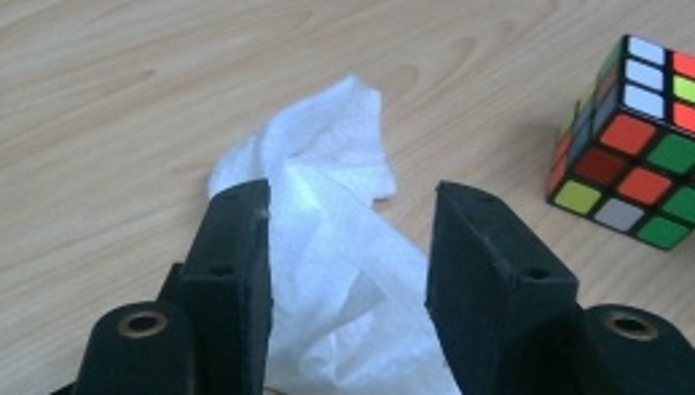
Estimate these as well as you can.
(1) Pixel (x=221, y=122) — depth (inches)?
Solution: 10 inches
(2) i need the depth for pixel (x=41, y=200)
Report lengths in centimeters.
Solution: 21 centimeters
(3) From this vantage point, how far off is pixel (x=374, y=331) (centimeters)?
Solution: 18 centimeters
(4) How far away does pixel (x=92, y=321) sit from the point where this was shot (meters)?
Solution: 0.18 meters
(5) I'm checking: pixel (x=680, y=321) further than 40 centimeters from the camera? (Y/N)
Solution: N
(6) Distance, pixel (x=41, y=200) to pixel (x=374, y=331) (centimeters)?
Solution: 13 centimeters
